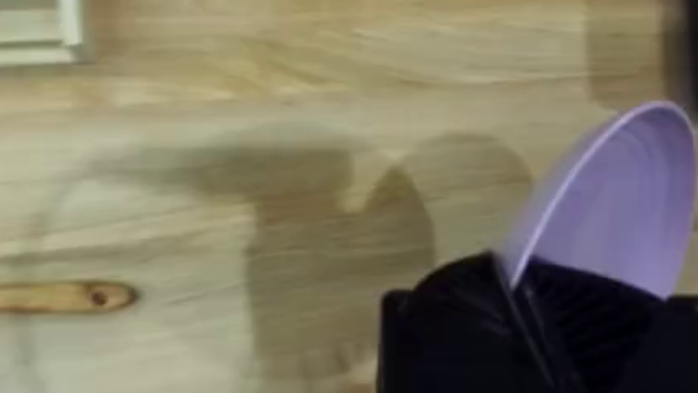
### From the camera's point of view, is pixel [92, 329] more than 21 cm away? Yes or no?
Yes.

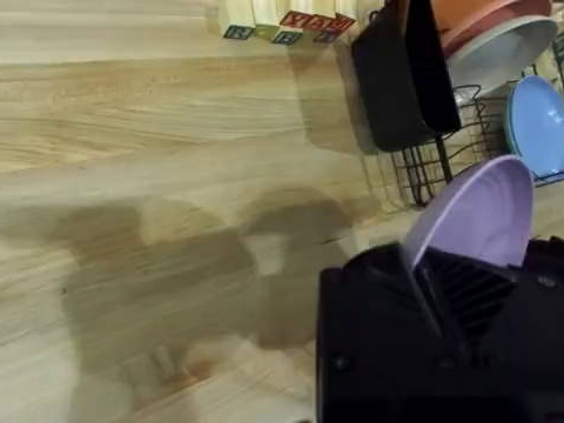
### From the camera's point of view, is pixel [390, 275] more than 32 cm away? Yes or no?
No.

